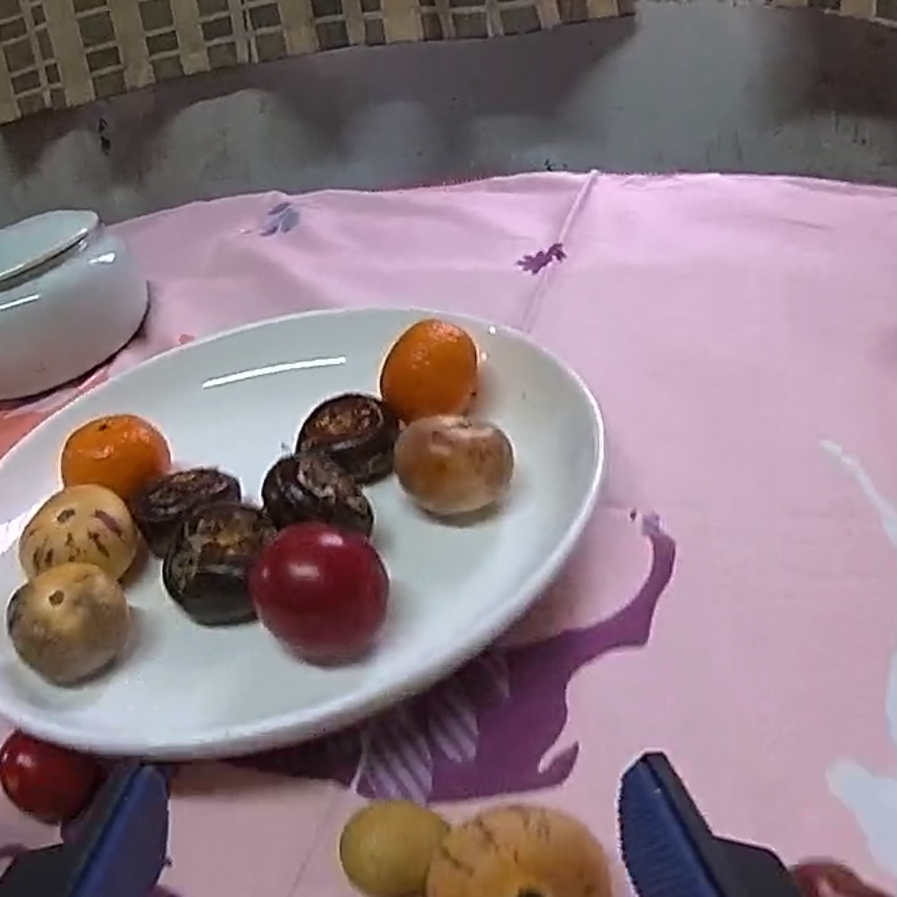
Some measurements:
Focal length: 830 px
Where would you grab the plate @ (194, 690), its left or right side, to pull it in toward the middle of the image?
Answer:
right
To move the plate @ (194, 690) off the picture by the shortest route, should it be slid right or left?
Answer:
left
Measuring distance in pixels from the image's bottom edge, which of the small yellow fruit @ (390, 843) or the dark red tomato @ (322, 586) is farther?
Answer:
the dark red tomato
